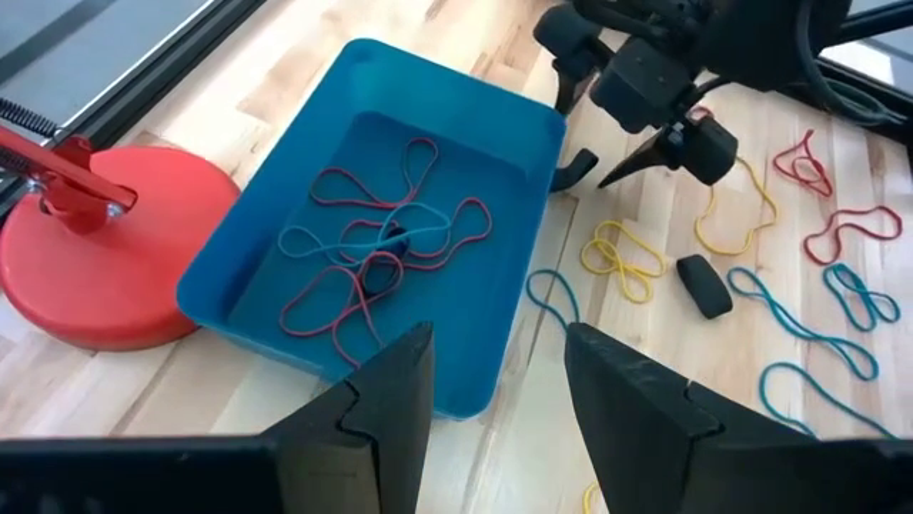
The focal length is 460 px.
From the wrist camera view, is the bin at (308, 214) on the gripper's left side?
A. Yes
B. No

A

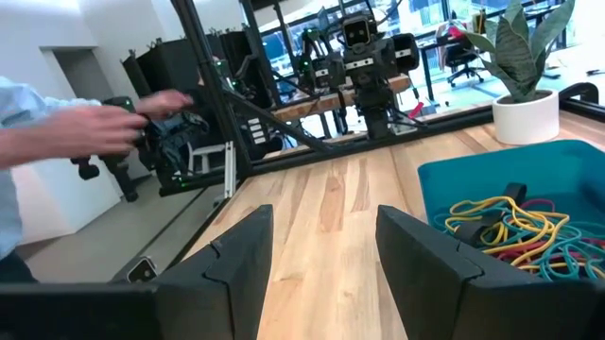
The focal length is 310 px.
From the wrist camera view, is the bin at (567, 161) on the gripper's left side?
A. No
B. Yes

A

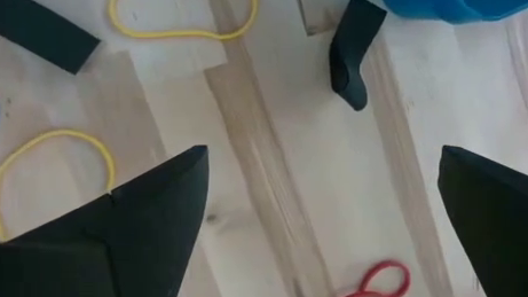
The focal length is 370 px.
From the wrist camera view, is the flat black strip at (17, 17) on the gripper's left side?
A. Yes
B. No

A

